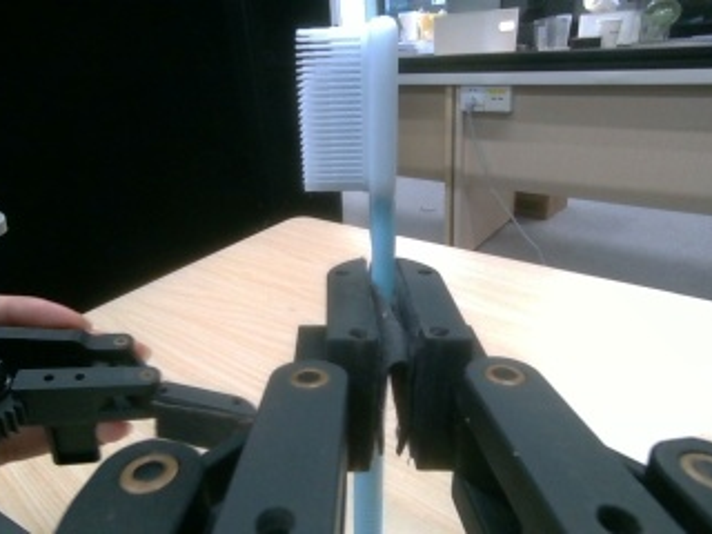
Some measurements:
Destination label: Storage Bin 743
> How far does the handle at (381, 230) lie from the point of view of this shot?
Along the camera's viewing axis, the handle at (381, 230) is 0.098 meters out.
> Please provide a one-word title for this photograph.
Gripping
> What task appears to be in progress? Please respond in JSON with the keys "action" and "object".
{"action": "holding upright in a gripper", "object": "brush with a pale blue handle and white bristles"}
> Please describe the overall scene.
A black gripper holds a pale brush with white bristles upright above a light wooden table. At the left, a hand is beside another dark mechanical device. In the background are a dark area and a workbench with various items on top and an electrical outlet with a cable below.
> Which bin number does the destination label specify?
Bin 743
